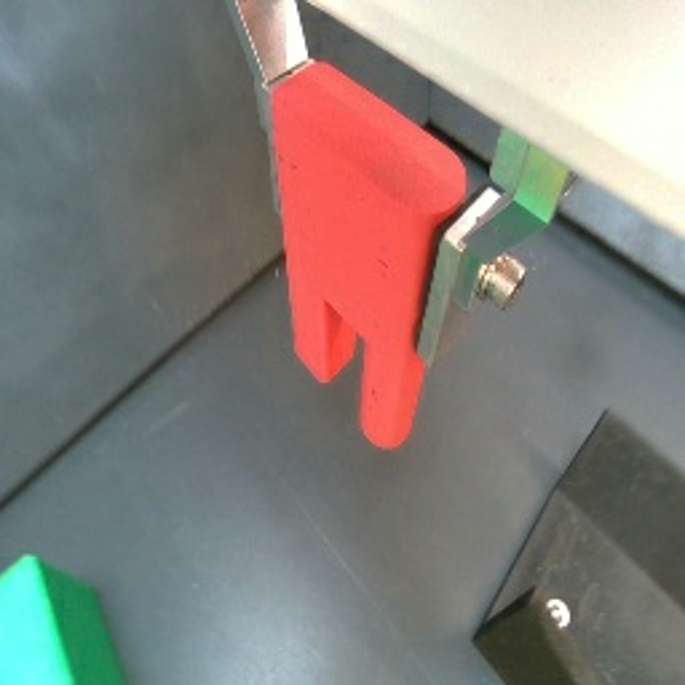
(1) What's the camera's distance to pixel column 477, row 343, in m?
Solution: 0.273 m from the camera.
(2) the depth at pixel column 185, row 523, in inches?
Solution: Looks like 8.9 in.
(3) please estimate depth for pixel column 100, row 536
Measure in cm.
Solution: Close to 22.3 cm.
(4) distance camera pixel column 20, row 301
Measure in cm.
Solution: Around 22.4 cm.
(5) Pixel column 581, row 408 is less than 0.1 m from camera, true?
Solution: no
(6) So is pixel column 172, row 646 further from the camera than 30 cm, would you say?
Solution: no
